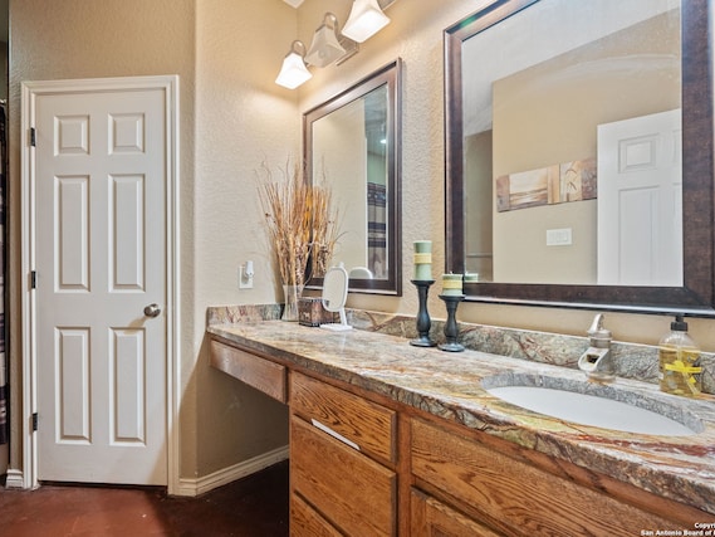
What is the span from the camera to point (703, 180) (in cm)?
90

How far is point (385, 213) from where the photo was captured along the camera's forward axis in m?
1.73

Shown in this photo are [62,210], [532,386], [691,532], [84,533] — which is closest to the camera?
[691,532]

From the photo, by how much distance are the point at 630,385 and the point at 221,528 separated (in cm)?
162

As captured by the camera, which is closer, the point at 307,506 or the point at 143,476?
the point at 307,506

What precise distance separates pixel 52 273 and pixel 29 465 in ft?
3.12

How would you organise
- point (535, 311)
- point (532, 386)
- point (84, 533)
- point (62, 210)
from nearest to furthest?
point (532, 386) → point (535, 311) → point (84, 533) → point (62, 210)

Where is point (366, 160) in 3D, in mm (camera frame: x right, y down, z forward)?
(40, -519, 1849)

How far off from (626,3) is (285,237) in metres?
1.58

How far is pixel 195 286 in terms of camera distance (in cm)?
186

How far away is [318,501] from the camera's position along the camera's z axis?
1138mm

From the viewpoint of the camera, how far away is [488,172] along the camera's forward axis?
1.34m

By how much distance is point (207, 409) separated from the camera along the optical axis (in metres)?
1.90

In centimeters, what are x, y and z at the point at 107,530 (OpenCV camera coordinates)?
(-103, 108, 156)

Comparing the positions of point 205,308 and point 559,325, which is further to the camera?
point 205,308

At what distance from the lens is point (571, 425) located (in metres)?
0.67

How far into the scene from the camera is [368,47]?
1796 mm

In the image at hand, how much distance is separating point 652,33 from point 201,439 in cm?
227

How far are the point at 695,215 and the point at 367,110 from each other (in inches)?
52.6

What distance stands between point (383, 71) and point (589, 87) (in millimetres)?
881

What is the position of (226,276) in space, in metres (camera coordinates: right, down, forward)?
(-0.68, 0.04, 1.97)

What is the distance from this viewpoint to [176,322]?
184cm

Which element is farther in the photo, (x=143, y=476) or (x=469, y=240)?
(x=143, y=476)
